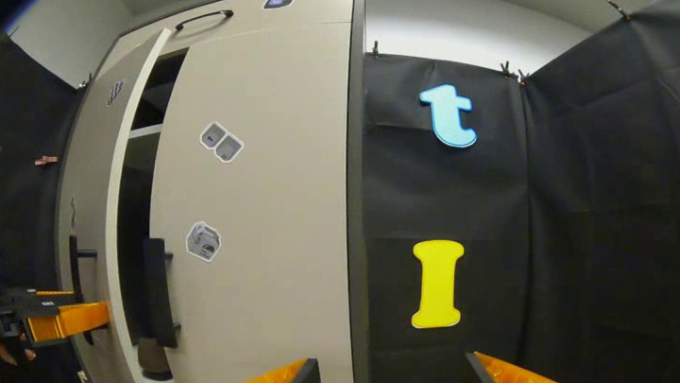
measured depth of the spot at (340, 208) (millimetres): 313
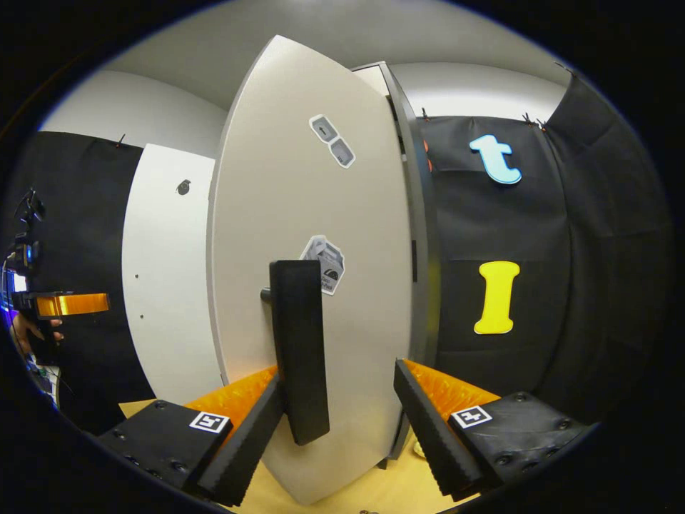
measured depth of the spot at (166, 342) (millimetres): 358
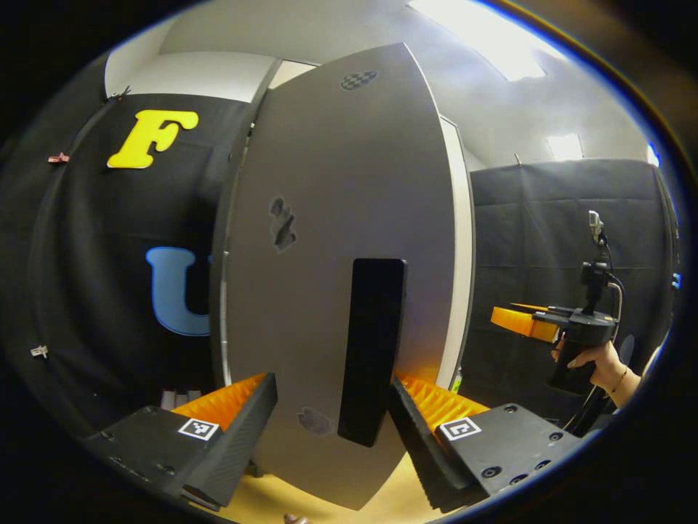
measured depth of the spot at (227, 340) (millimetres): 246
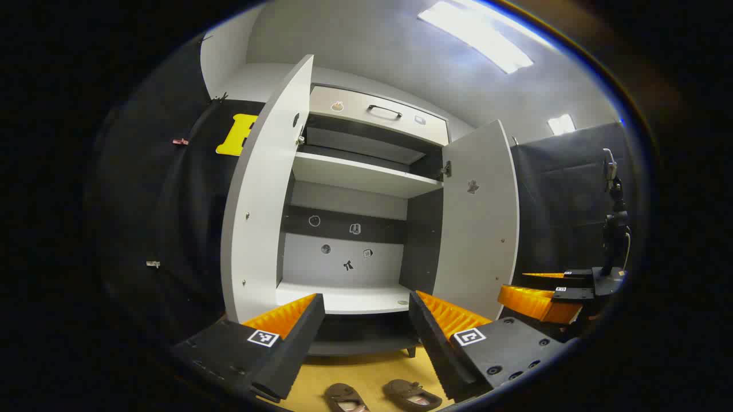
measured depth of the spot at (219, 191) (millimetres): 661
